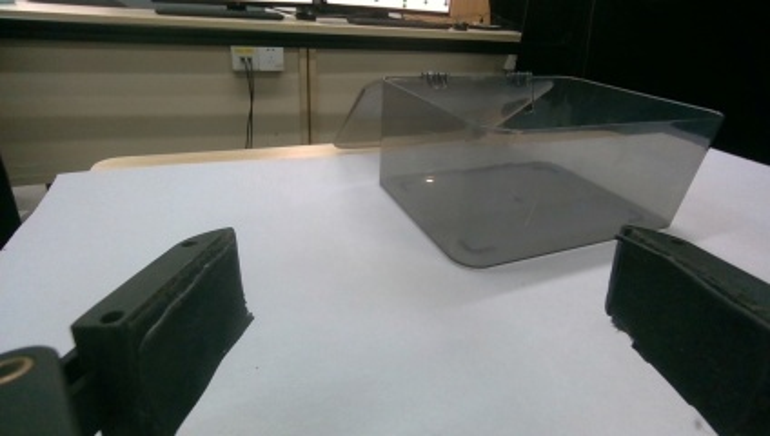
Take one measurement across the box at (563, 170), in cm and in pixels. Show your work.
Real span ≈ 25.2 cm
Opposite edges: (380, 170), (694, 170)
Span in pixels = 694 − 380 = 314 px
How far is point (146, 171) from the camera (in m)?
0.363
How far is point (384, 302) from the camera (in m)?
0.230
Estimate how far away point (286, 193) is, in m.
0.343
